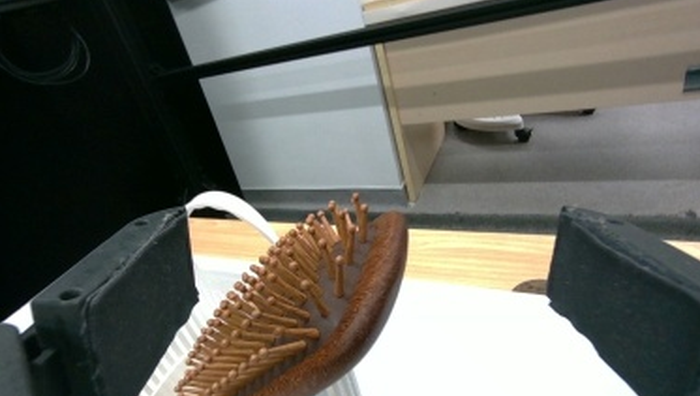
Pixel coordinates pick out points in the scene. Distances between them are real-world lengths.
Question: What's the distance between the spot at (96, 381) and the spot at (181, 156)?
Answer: ~1.51 meters

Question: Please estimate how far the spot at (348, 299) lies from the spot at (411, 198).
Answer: Somewhere around 1.47 meters.

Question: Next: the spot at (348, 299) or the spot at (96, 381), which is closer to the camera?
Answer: Should be the spot at (96, 381).

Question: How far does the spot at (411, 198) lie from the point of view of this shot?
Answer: I'd say 1.58 meters.

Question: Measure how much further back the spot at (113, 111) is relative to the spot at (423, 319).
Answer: Depth difference is 1.06 meters.

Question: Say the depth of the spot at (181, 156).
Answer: Approximately 1.45 meters.

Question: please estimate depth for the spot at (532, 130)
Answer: It's roughly 1.81 meters from the lens.

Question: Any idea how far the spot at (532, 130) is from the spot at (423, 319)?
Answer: 1.71 meters

